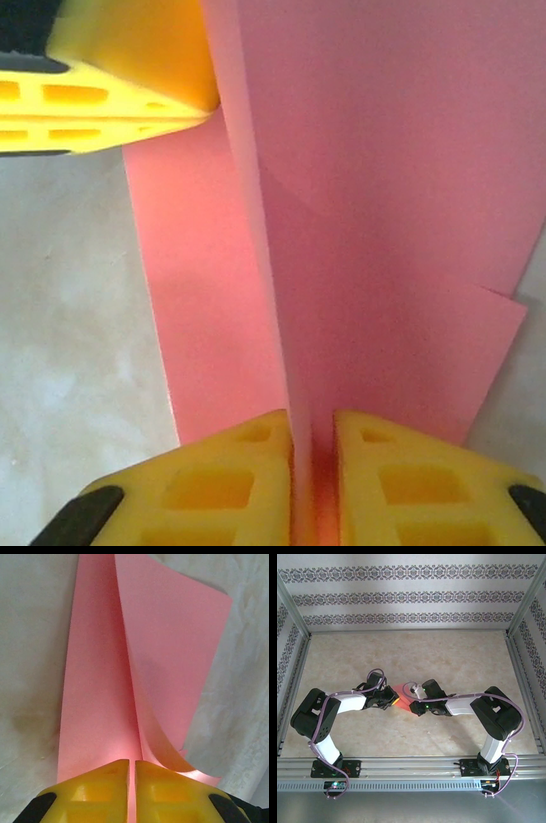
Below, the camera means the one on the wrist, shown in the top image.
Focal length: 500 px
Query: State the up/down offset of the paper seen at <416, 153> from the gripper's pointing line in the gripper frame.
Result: 46 mm up.
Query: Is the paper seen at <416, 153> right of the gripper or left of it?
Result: Right.
